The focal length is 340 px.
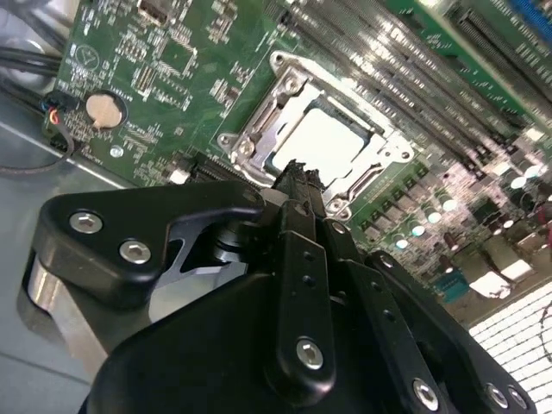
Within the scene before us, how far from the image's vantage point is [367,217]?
0.234 m

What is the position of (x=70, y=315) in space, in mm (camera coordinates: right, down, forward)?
(-41, 22, 68)

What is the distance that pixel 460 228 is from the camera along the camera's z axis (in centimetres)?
23.6

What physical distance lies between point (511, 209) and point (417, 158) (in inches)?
3.09

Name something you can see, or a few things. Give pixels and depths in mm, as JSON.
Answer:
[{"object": "cpu cover", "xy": [260, 129], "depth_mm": 195}]

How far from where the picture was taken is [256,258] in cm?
11.2

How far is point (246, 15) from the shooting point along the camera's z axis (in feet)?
0.550

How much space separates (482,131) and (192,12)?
17.0 cm

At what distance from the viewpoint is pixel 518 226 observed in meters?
0.228

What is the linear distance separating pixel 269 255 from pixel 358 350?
36 mm

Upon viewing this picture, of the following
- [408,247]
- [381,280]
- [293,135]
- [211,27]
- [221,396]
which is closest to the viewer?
[221,396]

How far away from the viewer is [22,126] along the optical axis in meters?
0.204

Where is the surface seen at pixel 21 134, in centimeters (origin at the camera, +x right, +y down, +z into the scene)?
(-15.0, -4.2, 20.1)

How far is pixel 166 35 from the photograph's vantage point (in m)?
0.175

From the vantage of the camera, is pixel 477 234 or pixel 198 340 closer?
pixel 198 340

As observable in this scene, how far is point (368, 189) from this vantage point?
221mm

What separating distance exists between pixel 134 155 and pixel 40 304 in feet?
0.508

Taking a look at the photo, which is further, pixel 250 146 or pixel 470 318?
pixel 470 318
